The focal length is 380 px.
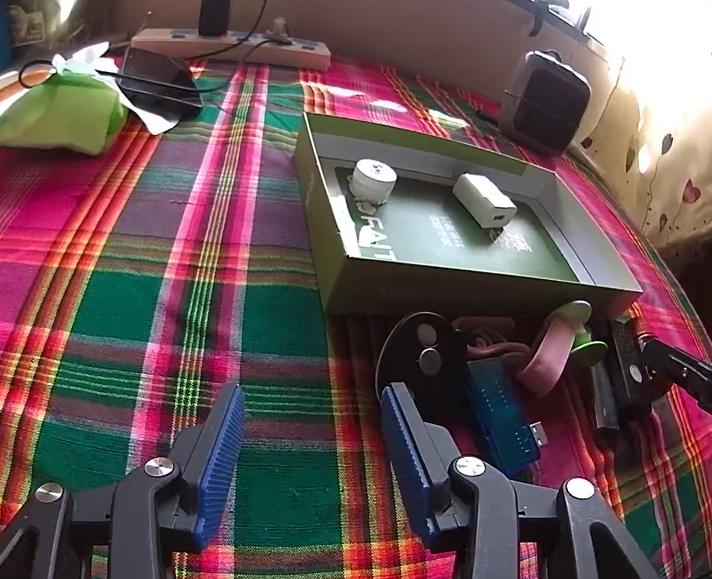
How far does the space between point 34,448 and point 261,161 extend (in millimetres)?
214

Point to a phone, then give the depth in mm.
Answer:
(155, 79), 254 mm

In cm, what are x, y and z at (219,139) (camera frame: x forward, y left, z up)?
(24.8, 9.6, 10.9)

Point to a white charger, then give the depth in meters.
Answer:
[484,198], 0.254 meters

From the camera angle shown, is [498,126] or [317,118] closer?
[317,118]

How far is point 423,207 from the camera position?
25.5cm

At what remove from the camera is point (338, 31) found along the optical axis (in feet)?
1.670

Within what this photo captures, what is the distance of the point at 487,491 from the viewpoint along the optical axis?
69 millimetres

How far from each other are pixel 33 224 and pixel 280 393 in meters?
0.164

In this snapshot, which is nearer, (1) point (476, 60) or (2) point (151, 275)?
(2) point (151, 275)

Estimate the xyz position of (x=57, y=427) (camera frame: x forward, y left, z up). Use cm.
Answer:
(9.9, 10.6, -5.0)

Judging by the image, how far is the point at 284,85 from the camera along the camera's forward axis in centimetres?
35.4

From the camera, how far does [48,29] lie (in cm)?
29.0

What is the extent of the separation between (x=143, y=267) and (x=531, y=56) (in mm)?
499

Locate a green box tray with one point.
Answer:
(311, 166)

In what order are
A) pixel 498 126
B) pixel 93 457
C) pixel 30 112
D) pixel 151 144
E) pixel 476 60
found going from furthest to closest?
1. pixel 476 60
2. pixel 498 126
3. pixel 151 144
4. pixel 30 112
5. pixel 93 457

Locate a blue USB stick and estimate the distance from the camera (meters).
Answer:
(500, 418), 0.146 meters

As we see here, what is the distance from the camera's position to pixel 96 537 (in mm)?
54

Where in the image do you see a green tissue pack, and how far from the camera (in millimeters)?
(59, 119), 170 millimeters

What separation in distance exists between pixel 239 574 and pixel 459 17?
2.320 ft

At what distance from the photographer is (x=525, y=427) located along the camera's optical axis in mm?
147

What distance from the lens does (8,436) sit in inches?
3.46

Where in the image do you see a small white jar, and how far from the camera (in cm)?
(374, 179), 22.6 cm
